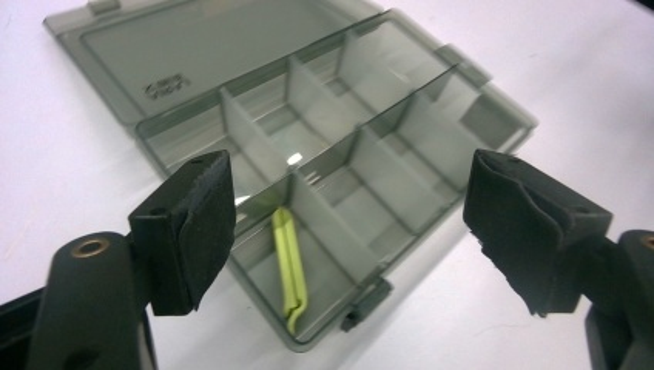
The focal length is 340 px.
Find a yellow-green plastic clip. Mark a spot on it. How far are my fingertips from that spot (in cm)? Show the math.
Where the fingertips would meet: at (341, 170), depth ≈ 10.8 cm
Yellow-green plastic clip: at (293, 285), depth ≈ 17.1 cm
Forward = object depth − fingertip depth = 17.1 − 10.8 = 6.3 cm
Right of the fingertips ≈ -2.2 cm
Down from the fingertips ≈ 5.6 cm
Distance = √(forward² + right² + down²) = √(6.3² + (-2.2)² + 5.6²) = 8.7 cm
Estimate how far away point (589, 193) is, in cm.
24.5
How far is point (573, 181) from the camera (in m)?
0.248
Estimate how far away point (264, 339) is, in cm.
16.3
